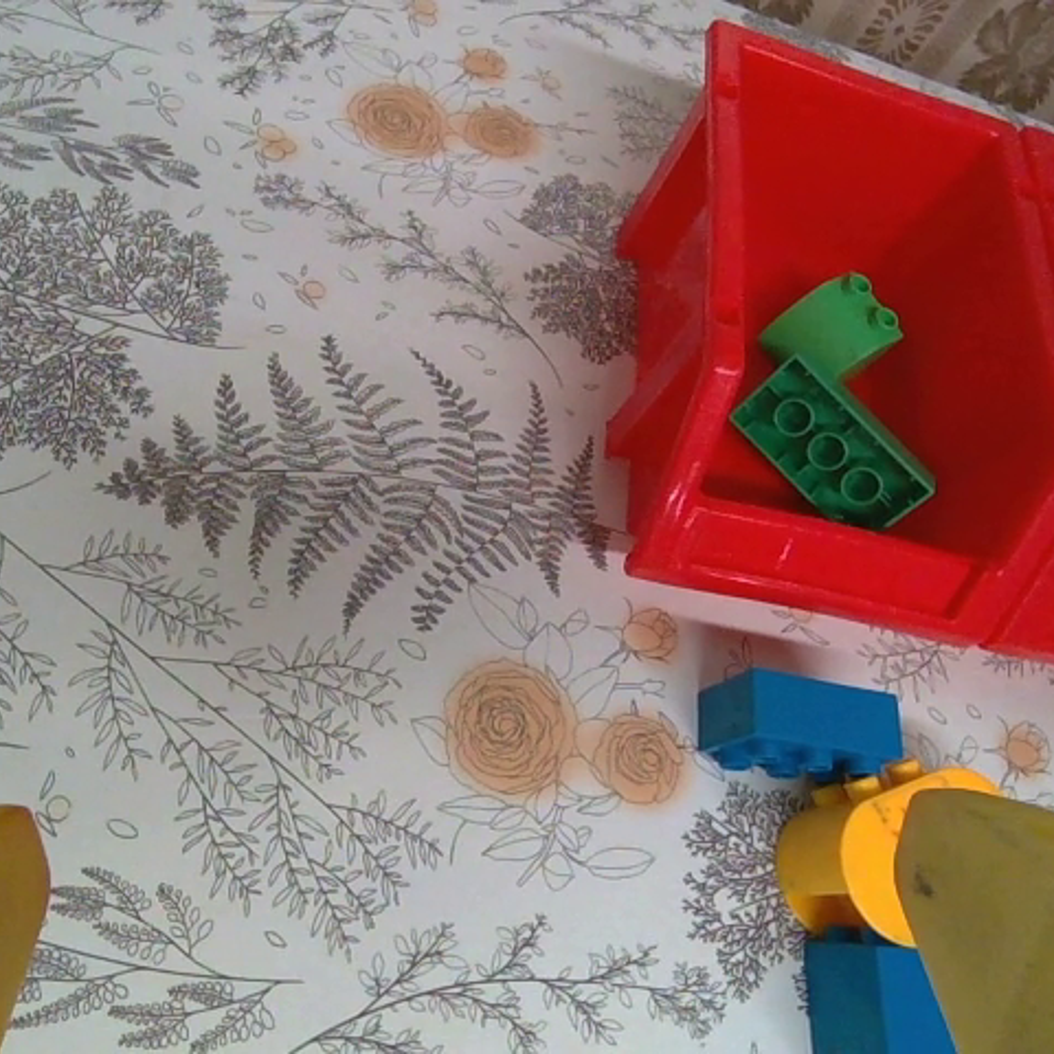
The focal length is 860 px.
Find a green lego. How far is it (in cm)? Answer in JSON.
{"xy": [809, 427], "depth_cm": 28.7}
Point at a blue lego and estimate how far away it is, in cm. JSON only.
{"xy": [789, 725], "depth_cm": 23.7}
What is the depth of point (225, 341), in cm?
27.9
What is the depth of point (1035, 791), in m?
0.28
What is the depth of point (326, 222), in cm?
30.8
